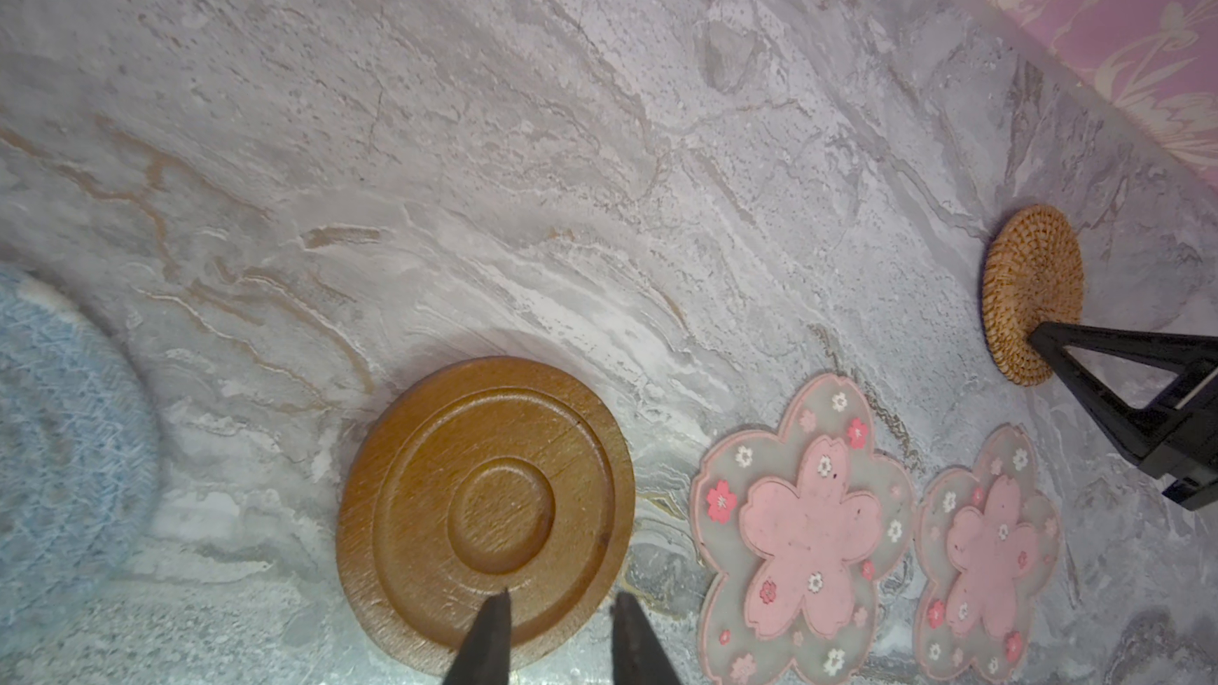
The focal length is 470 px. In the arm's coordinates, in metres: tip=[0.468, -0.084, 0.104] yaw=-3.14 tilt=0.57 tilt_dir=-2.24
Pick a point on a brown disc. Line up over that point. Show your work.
Brown disc: at (490, 492)
Spot straight below the gripper: (470, 492)
Gap right in the picture ≈ 0.008 m
Gap up in the picture ≈ -0.001 m
Picture right, in the arm's axes = (cos(yaw), sin(yaw)) = (cos(-3.14), sin(-3.14)) = (-1.000, -0.002)
Picture up, in the arm's axes = (-sin(yaw), cos(yaw)) = (0.002, -1.000)
Move = gap right · picture right + gap up · picture up = 0.008 · (-1.000, -0.002) + (-0.001) · (0.002, -1.000) = (-0.008, 0.001) m
Goal = tip + move = (0.468, -0.084) + (-0.008, 0.001) = (0.460, -0.083) m
Length of the move = √((-0.008)² + 0.001²) = 0.008 m
Already lined up (within 0.02 m)? 0.008 < 0.02, so yes
